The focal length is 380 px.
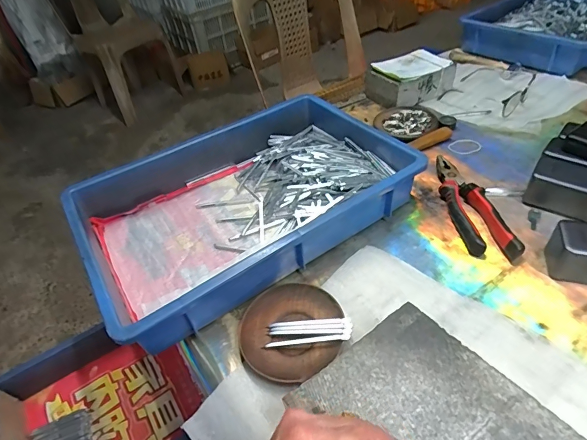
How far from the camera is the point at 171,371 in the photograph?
0.706 m

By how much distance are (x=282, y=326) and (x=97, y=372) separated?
49.7cm

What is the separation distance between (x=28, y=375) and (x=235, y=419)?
0.515m

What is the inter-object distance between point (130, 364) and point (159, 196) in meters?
0.347

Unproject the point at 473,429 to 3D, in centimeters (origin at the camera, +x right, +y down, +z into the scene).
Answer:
(13.7, 15.9, 29.2)

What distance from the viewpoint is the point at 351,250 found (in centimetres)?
50.7

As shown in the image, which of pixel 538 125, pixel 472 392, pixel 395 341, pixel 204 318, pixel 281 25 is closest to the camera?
pixel 472 392

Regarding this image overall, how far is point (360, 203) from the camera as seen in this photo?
47.0 centimetres

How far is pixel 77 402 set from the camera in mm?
689

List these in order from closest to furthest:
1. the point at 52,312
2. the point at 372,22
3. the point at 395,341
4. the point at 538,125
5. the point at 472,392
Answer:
the point at 472,392, the point at 395,341, the point at 538,125, the point at 52,312, the point at 372,22

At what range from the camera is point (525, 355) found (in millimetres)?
382

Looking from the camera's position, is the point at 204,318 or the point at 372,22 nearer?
the point at 204,318

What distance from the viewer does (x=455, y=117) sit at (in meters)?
0.710

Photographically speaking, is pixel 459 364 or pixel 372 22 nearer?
pixel 459 364

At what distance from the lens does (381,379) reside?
0.327 m

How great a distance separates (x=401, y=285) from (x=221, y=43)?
1.857m

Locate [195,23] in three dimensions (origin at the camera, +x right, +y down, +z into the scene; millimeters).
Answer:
(-476, -956, 1866)

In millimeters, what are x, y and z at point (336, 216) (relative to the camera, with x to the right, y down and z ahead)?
(52, -4, 460)

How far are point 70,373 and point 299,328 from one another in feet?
1.790

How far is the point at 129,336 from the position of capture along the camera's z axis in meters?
0.366

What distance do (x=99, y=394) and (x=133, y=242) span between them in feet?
1.111

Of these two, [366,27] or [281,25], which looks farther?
[366,27]

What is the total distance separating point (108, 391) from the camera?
69.7 centimetres
